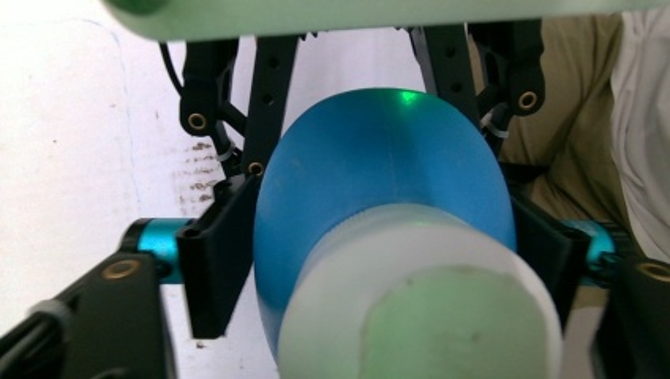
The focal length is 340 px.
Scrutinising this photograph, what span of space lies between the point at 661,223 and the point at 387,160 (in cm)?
43.1

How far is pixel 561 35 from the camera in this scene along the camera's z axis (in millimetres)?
401

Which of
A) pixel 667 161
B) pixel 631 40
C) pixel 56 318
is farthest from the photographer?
pixel 631 40

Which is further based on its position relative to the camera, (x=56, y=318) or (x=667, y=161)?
(x=667, y=161)

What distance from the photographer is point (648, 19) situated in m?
0.37

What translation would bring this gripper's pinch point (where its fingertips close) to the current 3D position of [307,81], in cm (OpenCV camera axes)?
(-3.4, -10.2, 18.5)

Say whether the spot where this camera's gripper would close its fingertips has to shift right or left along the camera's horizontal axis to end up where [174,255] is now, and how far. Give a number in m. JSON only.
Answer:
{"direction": "left", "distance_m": 0.046}

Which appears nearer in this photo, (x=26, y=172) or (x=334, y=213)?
(x=334, y=213)

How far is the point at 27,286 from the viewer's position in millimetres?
307

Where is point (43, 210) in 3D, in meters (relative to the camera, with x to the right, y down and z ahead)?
(-0.260, 0.019, 0.303)

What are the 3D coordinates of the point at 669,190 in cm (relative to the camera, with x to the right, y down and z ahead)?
(32.2, 0.1, 32.8)

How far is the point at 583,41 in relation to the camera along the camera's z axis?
15.59 inches

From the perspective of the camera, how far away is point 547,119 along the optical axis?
0.43 meters

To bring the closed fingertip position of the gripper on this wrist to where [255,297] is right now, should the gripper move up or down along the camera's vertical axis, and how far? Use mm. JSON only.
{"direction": "down", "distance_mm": 90}

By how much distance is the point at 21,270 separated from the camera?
0.31 metres

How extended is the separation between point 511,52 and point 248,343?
306mm

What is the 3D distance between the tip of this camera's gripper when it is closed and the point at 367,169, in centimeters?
5.0

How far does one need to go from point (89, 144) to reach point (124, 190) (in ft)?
0.16

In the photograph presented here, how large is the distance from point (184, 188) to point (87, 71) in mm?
131

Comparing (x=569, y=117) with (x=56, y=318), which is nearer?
(x=56, y=318)

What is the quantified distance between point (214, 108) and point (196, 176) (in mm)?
217

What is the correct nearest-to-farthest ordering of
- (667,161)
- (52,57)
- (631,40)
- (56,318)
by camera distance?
(56,318)
(52,57)
(667,161)
(631,40)

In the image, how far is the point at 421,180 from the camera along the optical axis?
0.07m

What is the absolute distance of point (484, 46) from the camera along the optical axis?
0.374 ft

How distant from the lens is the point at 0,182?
302 mm

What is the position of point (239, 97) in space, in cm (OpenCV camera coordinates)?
(-8.3, -8.1, 29.9)

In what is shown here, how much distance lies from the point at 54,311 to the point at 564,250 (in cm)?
9.8
